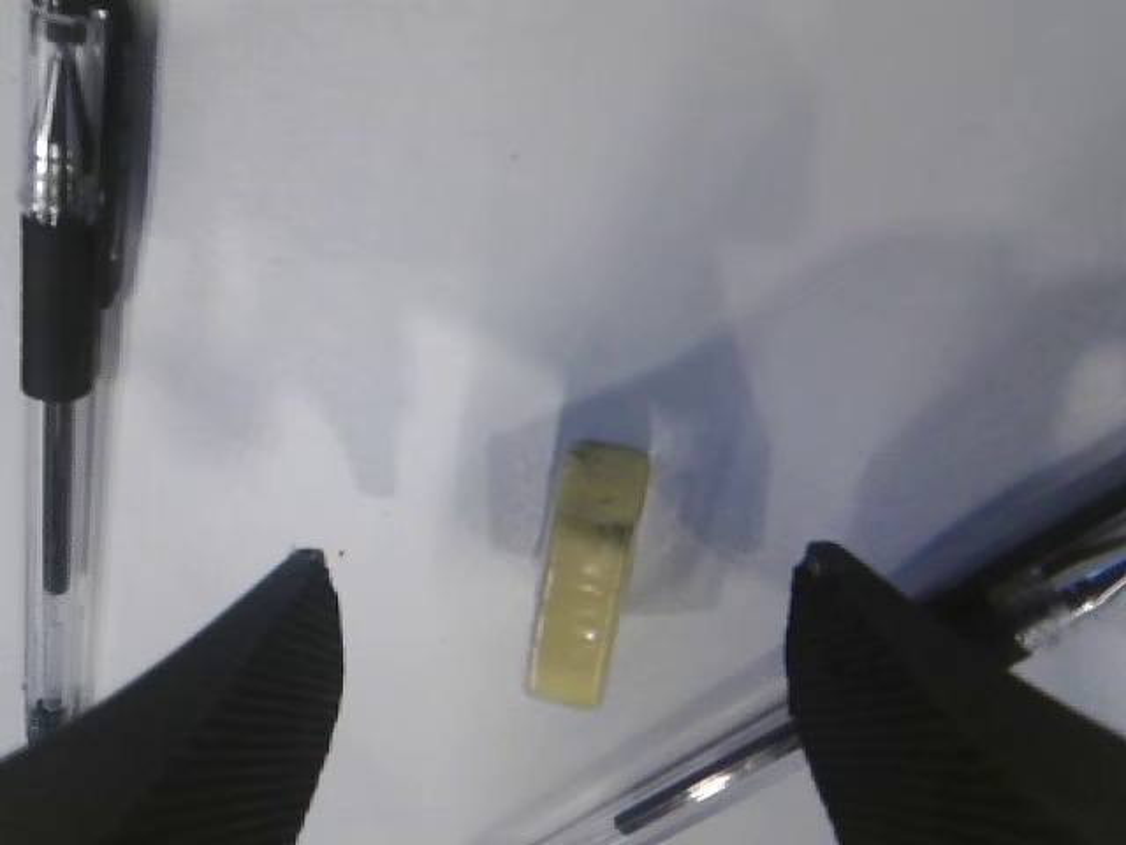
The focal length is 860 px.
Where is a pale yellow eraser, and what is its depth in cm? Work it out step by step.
Position in the image: (590, 571)
Edges: (558, 702), (610, 441)
Apparent size = sqrt((610 - 558)^2 + (702 - 441)^2) = 266 px
Actual size: about 3.9 cm
Depth = focal length * actual size / apparent size = 860 * 3.9 / 266 = 12.6 cm
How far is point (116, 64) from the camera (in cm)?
12.2
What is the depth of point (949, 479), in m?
0.123
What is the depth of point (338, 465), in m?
0.145
